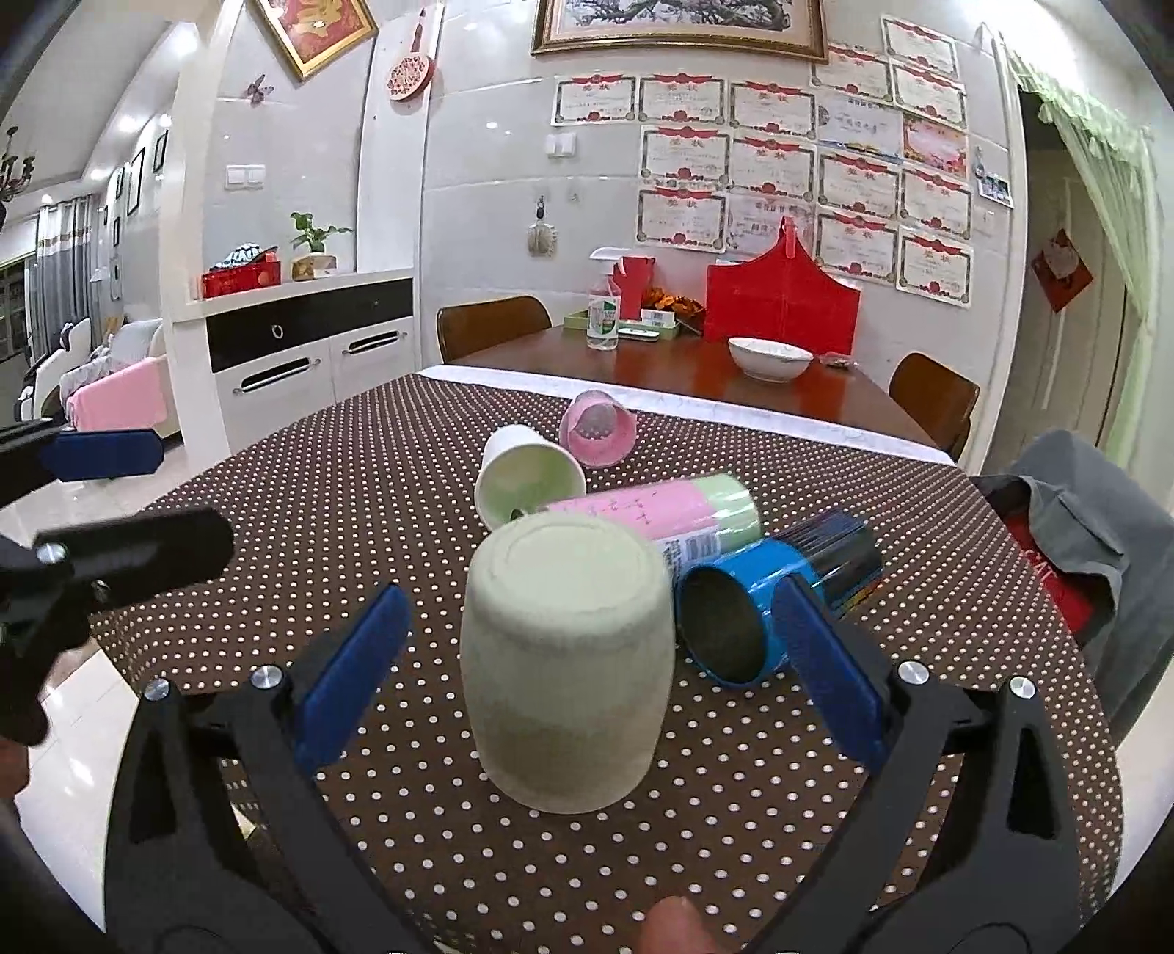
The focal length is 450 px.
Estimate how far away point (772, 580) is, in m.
0.185
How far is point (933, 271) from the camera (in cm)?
101.0
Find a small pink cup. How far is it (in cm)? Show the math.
Location: (596, 428)
Edge pixels: (568, 408), (628, 454)
Apparent span = √((628 − 568)² + (454 − 408)²) = 76 px
Actual span ≈ 7.0 cm
Depth = focal length × actual span ÷ apparent span = 450 × 7.0 ÷ 76 = 41.4 cm
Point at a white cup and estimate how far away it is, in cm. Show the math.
Location: (527, 472)
Edge pixels: (474, 487), (567, 451)
Apparent span = √((567 − 474)² + (487 − 451)²) = 100 px
Actual span ≈ 6.5 cm
Depth = focal length × actual span ÷ apparent span = 450 × 6.5 ÷ 100 = 29.2 cm
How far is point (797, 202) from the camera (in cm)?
109.3
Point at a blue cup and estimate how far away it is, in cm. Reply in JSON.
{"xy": [727, 630], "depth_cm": 20.2}
